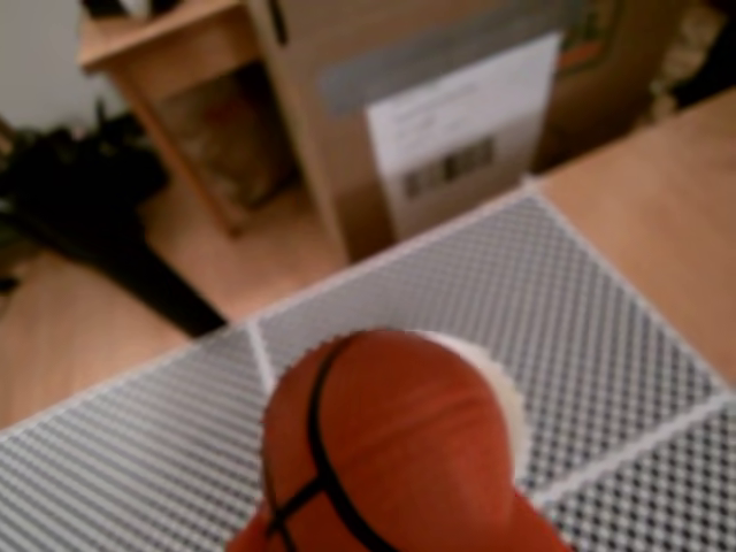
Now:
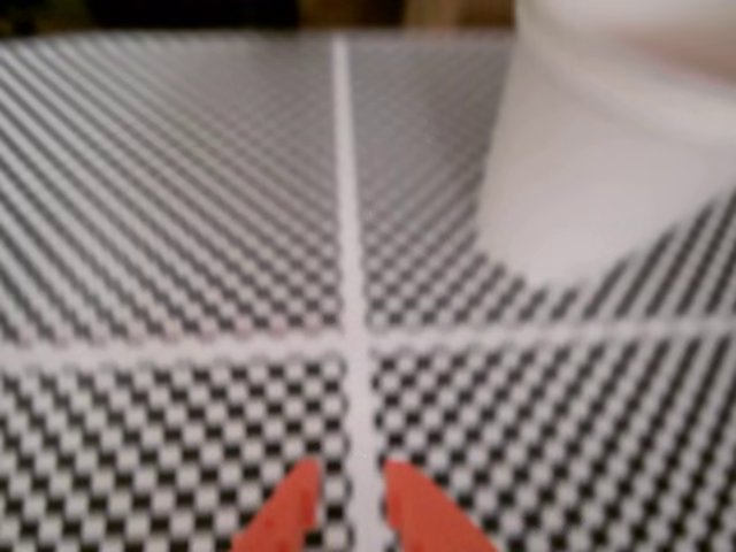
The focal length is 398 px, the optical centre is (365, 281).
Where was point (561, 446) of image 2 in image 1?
out of view
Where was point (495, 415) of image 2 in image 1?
out of view
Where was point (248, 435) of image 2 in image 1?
out of view
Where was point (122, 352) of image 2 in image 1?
out of view
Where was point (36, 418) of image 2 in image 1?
out of view
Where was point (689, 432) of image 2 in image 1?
out of view
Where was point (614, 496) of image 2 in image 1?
out of view
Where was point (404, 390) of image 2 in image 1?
out of view
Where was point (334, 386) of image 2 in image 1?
out of view
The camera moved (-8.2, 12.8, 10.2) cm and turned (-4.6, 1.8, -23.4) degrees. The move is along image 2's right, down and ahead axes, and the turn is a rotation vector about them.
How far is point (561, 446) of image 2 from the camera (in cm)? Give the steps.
In image 1: out of view, so can't triangulate
Estimated depth ≈ 12.7 cm
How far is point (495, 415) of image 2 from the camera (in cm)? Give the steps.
In image 1: out of view, so can't triangulate
Estimated depth ≈ 13.4 cm
